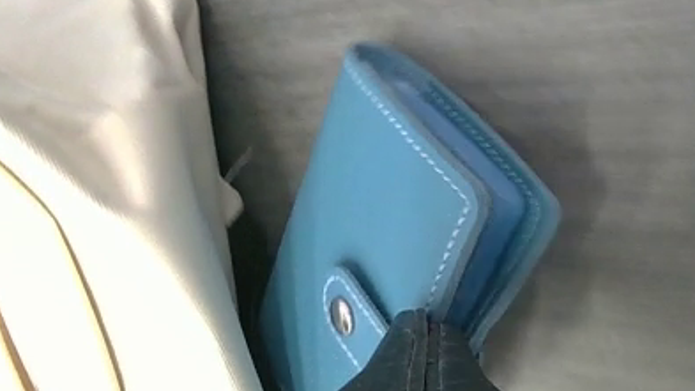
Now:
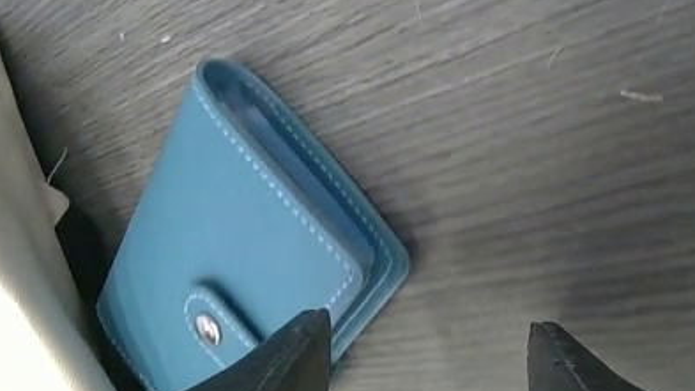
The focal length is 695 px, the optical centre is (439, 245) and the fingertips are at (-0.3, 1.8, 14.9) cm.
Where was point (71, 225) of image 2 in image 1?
[242, 227]
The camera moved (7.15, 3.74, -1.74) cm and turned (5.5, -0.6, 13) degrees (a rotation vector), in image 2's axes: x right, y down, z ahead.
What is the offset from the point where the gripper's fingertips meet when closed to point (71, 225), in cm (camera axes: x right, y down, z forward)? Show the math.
Match in image 1: (242, 227)
Lens distortion: small
Corrected for the turn = (242, 227) rotated by (-5.5, 0.6, -13) degrees = (257, 337)
Shift in x = 257 − 71 = 186 px
Pixels from centre = 257 − 439 = -182 px
Depth = (focal length × move right − pixels from centre × move ahead) / shift = (695 × 7.15 − (-182) × (-1.74)) / 186 = (4969.25 − 316.68) / 186 = 4652.57 / 186 = 25.0 cm
Right of the camera ≈ -13.4 cm
Down from the camera ≈ -0.7 cm
From the fingertips = (right, down, depth) − fingertips = (-13.4, -0.7, 25.0) − (-0.3, 1.8, 14.9) = (-13.1, -2.5, 10.1) cm
Between the fingers? no
